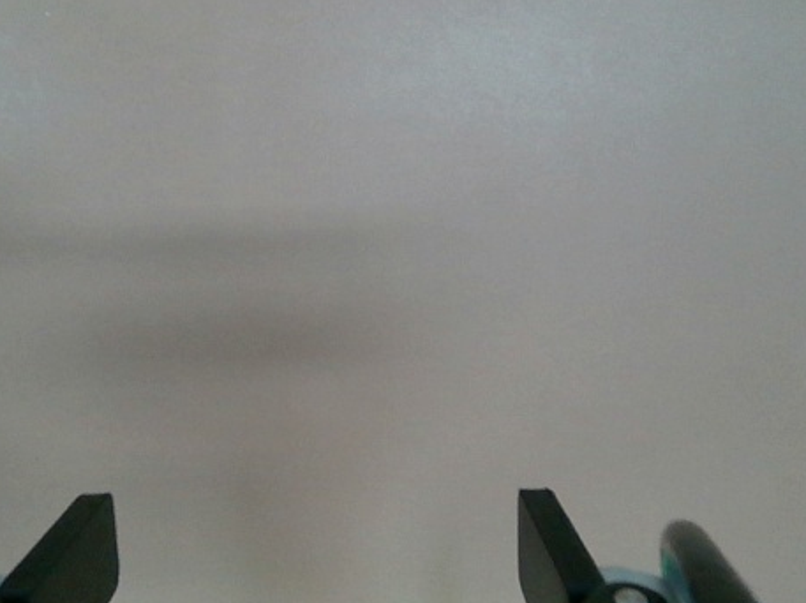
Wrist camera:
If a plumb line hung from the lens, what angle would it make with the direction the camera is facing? ~14°
